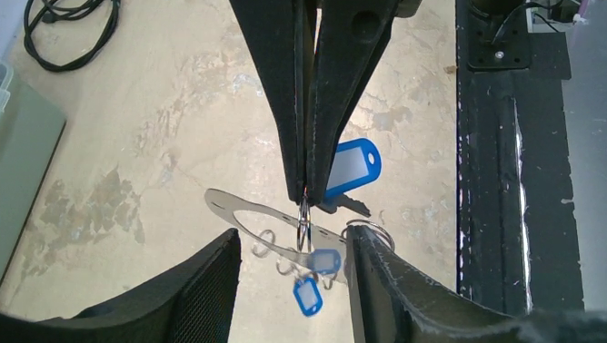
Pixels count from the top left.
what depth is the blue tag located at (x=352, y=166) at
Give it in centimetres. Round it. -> Approximately 16 cm.
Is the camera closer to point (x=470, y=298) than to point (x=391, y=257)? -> No.
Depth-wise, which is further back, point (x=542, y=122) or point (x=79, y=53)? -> Point (x=79, y=53).
